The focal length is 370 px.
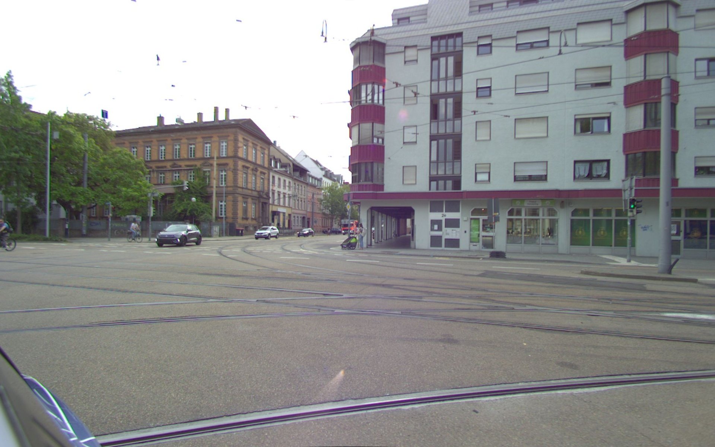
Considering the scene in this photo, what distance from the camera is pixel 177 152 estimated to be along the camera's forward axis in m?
57.5

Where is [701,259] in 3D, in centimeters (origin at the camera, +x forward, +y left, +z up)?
(2107, -1984, -205)

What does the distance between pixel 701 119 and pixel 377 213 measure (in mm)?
22914

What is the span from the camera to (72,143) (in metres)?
34.2

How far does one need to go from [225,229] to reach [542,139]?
1535 inches

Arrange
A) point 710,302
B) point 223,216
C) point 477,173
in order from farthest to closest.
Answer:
point 223,216 > point 477,173 > point 710,302

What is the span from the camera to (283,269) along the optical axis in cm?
1213

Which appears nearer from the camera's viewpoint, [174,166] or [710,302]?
[710,302]

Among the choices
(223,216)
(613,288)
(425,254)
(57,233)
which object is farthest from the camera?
(223,216)

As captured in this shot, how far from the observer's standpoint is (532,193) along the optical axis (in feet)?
74.0

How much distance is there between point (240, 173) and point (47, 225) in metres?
22.9

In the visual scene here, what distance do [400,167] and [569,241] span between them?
38.2 ft

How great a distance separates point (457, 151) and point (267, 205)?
41.0m

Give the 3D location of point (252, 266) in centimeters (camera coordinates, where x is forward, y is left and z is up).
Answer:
(1285, 344, -150)

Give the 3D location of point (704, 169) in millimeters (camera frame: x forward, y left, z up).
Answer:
(23004, -21819, 3176)

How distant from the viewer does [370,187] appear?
85.9ft

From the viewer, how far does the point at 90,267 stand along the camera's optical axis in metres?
11.7

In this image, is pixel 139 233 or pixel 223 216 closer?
pixel 139 233

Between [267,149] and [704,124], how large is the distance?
54151 millimetres

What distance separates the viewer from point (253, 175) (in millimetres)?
57650

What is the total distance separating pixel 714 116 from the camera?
20928 mm

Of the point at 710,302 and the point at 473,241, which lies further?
the point at 473,241

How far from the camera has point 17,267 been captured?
11.6 metres
